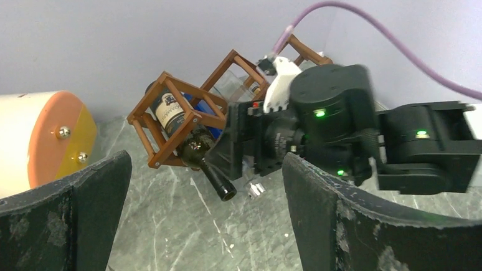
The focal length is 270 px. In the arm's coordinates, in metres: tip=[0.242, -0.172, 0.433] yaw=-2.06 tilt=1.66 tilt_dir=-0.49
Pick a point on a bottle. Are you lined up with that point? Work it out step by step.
Bottle: at (190, 139)
Where the gripper would land if lowered vertically: below the image
Offset right in the image ≈ -0.032 m
Offset up in the image ≈ 0.217 m
Image right, in the arm's axes = (cos(yaw), sin(yaw)) = (cos(-2.06), sin(-2.06)) = (-0.470, -0.883)
Image up, in the arm's axes = (-sin(yaw), cos(yaw)) = (0.883, -0.470)
Move = offset right × image right + offset up × image up = -0.032 × (-0.470, -0.883) + 0.217 × (0.883, -0.470) = (0.207, -0.074) m
Target = tip + move = (0.242, -0.172) + (0.207, -0.074) = (0.449, -0.246) m
Distance to move = √(0.207² + (-0.074)²) = 0.220 m
Lined up (within 0.02 m)? 0.220 ≥ 0.02, so no
